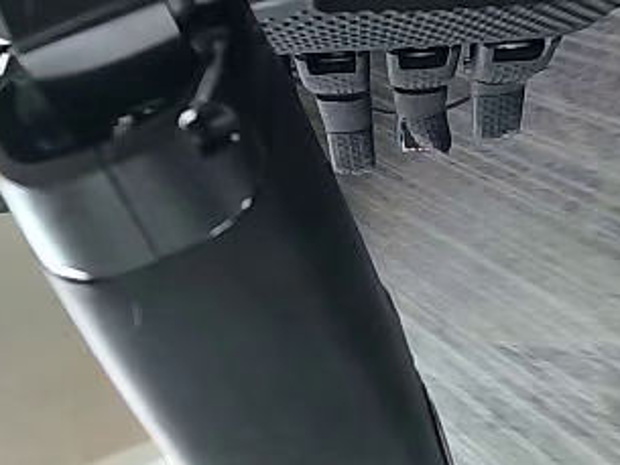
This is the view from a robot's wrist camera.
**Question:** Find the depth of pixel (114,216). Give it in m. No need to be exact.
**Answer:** 0.06 m.

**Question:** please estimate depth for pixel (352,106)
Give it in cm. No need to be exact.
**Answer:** 15 cm.

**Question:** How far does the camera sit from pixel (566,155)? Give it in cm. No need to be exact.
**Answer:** 74 cm.

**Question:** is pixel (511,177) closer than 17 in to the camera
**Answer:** No.

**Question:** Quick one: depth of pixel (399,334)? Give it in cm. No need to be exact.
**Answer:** 9 cm.

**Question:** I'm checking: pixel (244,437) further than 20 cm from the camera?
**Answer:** No.

